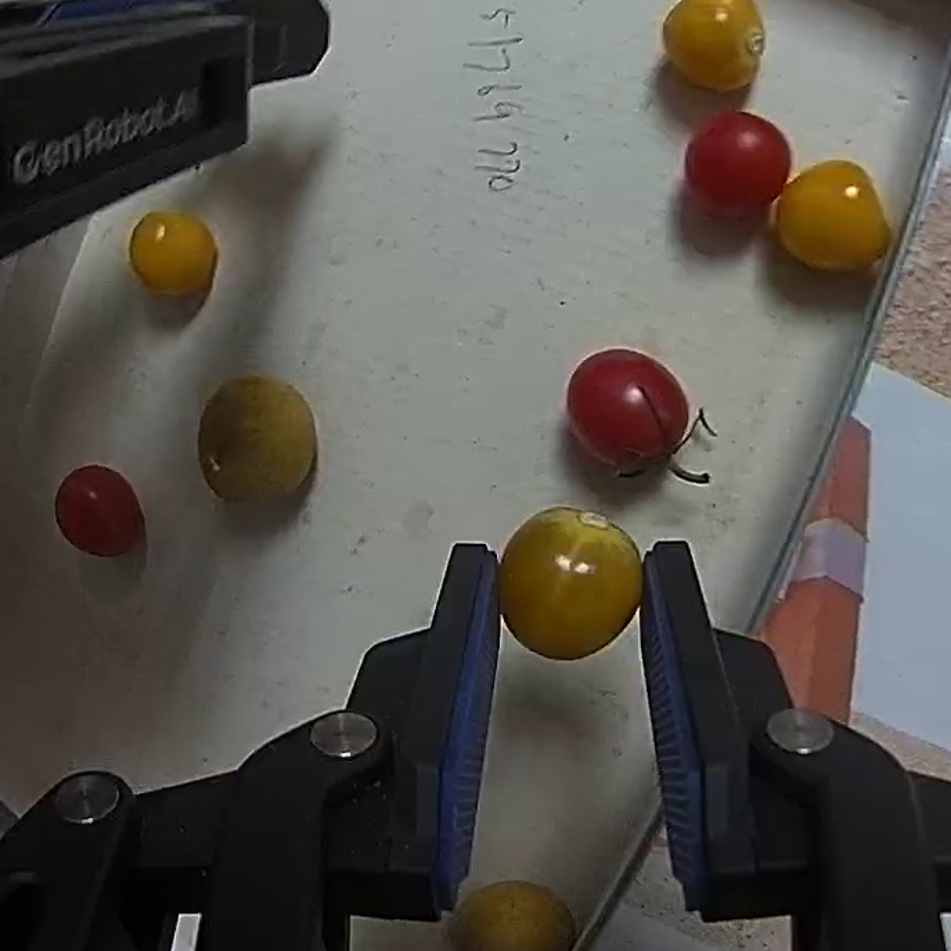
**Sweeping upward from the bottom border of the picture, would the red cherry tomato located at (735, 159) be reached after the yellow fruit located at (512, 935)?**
Yes.

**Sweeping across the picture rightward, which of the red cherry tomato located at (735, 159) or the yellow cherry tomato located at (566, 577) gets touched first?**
The yellow cherry tomato.

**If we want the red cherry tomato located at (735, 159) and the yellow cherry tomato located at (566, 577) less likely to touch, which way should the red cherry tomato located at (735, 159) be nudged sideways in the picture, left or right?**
Right.

